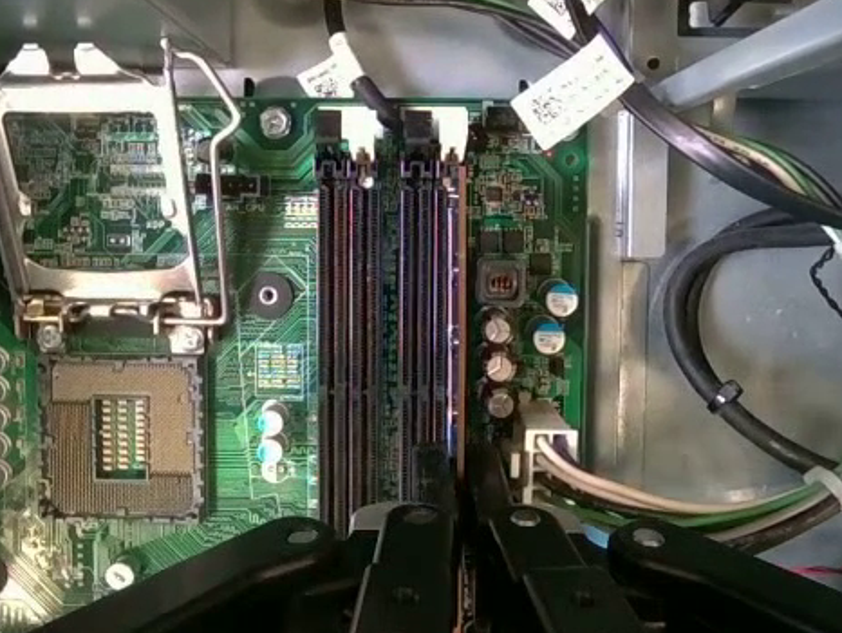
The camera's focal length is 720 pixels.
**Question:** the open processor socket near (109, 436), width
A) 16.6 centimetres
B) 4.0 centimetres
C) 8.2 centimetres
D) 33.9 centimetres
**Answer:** B

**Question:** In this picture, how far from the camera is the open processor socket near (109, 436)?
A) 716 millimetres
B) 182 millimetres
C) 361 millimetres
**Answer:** B

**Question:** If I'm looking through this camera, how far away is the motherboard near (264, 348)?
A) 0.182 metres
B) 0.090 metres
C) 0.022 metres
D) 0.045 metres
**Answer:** A

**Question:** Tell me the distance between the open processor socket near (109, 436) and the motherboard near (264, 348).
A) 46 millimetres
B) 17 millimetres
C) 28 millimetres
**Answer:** A

